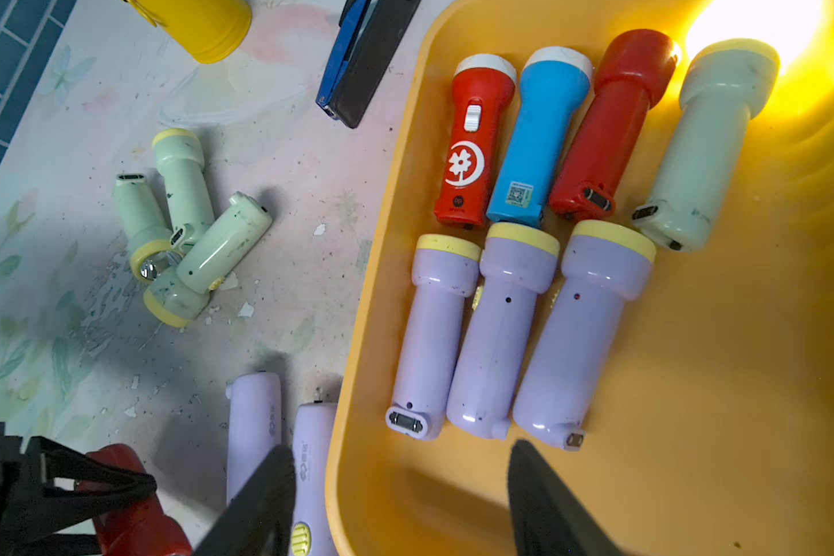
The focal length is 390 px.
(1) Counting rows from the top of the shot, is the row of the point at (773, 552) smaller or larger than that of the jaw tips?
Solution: Larger
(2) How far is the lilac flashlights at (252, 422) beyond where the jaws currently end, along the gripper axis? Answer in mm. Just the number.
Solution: 129
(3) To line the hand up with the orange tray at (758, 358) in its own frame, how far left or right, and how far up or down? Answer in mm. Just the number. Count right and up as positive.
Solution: 205, -66
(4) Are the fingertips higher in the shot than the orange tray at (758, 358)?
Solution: Nope
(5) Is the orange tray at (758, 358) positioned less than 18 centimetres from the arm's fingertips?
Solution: Nope
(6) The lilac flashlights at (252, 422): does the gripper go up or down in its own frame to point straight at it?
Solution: down
